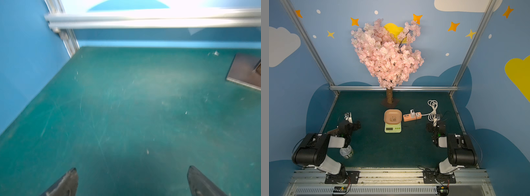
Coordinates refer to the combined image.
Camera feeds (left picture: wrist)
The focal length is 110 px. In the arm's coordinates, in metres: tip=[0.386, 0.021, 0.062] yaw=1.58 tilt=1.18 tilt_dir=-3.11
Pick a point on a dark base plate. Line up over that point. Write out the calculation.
Dark base plate: pixel (249, 79)
Spot straight below the gripper: (134, 180)
Gap right in the picture: about 0.250 m
Gap up in the picture: about 0.171 m
Picture right, in the arm's axes = (cos(yaw), sin(yaw)) = (cos(1.58), sin(1.58)) = (-0.009, 1.000)
Picture up, in the arm's axes = (-sin(yaw), cos(yaw)) = (-1.000, -0.009)
Move = gap right * picture right + gap up * picture up = 0.250 * (-0.009, 1.000) + 0.171 * (-1.000, -0.009) = (-0.173, 0.248) m
Goal = tip + move = (0.386, 0.021) + (-0.173, 0.248) = (0.213, 0.269) m
Length of the move = sqrt((-0.173)^2 + 0.248^2) = 0.302 m
Lined up already (within 0.02 m)? 0.302 >= 0.02, so no
